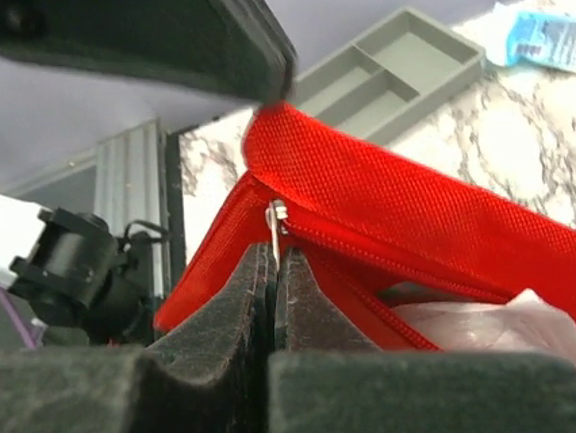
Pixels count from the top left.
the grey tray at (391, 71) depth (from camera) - 59cm
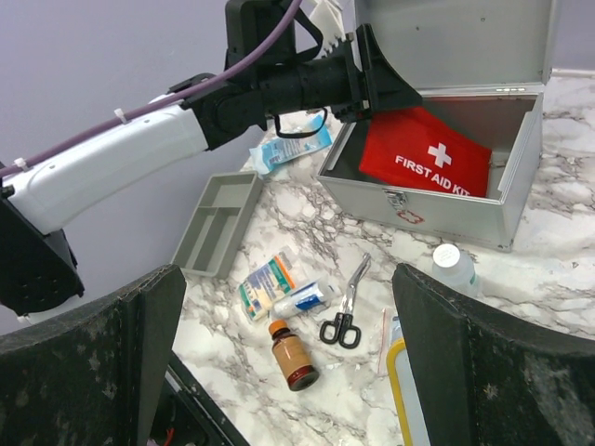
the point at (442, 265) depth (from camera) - 40cm
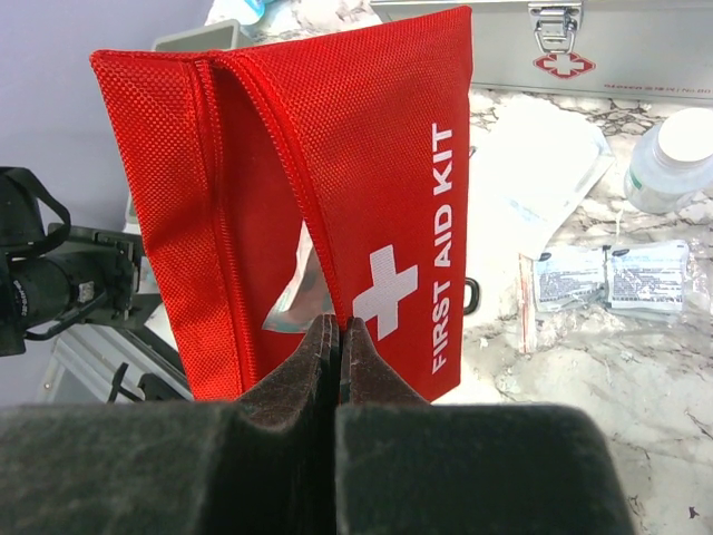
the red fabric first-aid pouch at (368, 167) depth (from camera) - 13cm
